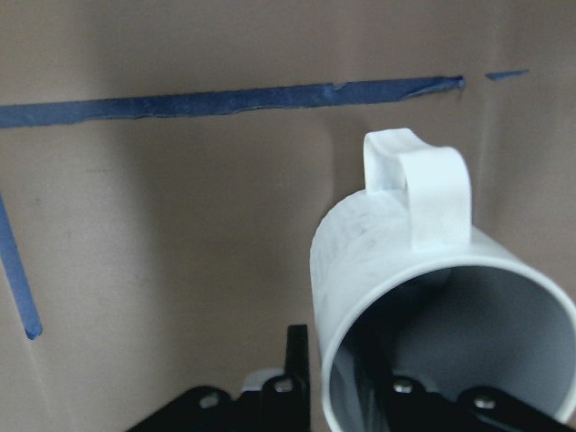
Euclidean distance the spot at 233,321 to the spot at 146,256 (centimetres):
6.2
Euclidean distance the spot at 538,388 to the spot at 136,322 (centimetres):
20.2
Euclidean distance the spot at 465,201 to the spot at 362,369 (centimetres):
6.3
